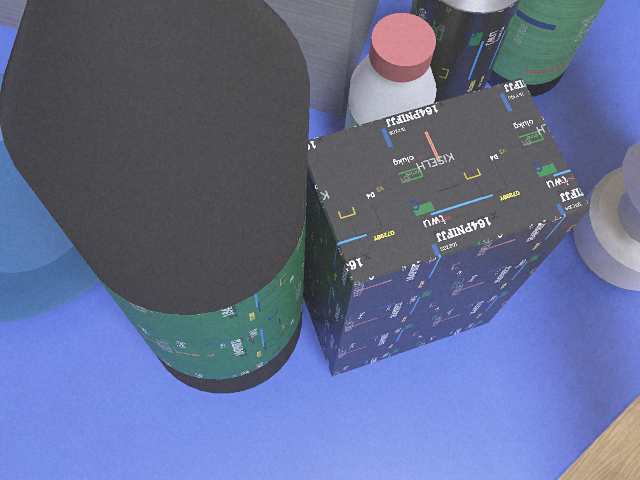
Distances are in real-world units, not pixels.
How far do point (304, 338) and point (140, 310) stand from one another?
16.4 centimetres

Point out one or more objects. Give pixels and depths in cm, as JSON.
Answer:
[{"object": "box", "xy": [430, 221], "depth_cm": 27.7}]

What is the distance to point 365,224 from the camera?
0.276 meters

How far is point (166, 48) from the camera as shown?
16.6 centimetres

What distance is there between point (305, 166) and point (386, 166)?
56mm

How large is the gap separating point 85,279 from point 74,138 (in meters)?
0.248

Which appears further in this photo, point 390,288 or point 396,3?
point 396,3

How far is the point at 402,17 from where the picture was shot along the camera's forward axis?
0.352m

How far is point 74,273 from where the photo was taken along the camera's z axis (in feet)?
1.382

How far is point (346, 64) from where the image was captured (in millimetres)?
428

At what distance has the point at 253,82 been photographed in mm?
188

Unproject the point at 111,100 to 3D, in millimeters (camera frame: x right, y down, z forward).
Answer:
(-48, -32, 171)

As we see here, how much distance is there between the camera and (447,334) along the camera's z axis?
42.0cm

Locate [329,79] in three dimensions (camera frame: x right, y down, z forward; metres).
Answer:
(0.006, -0.096, 0.447)

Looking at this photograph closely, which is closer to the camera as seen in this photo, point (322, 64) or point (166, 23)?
point (166, 23)

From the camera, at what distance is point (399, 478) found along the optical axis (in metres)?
0.399

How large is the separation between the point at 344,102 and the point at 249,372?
190 millimetres

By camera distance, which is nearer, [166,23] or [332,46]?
[166,23]
